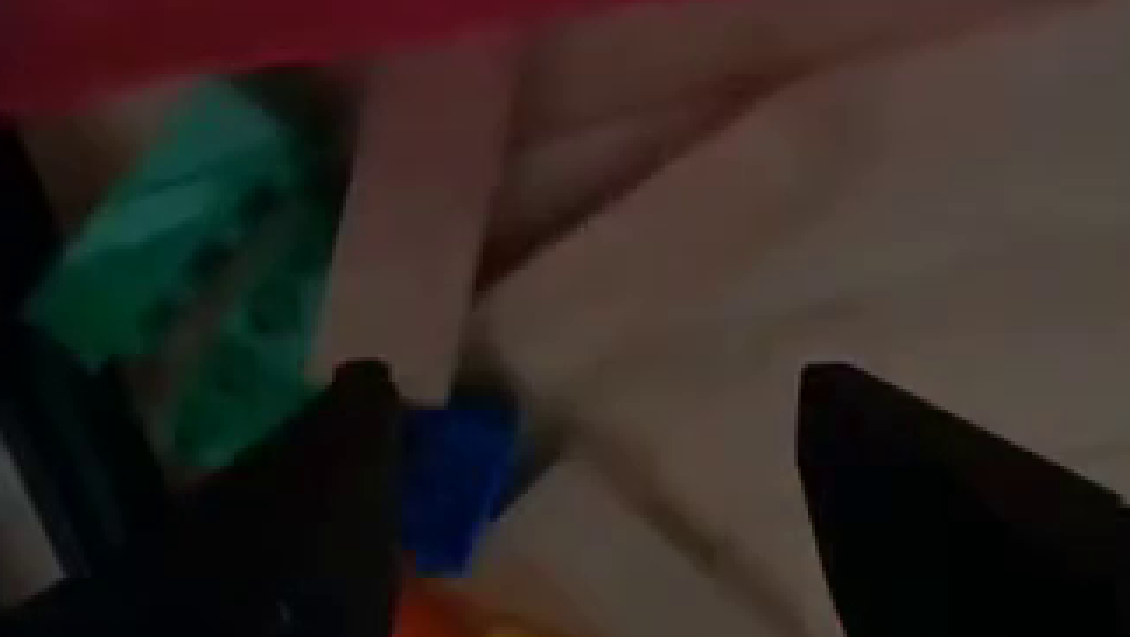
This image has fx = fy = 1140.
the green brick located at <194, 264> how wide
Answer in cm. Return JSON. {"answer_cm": 2.4}
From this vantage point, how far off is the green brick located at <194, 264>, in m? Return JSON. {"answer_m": 0.218}
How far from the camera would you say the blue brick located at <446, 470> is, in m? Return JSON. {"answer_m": 0.234}
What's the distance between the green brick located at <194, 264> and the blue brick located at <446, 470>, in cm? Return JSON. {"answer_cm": 6.6}
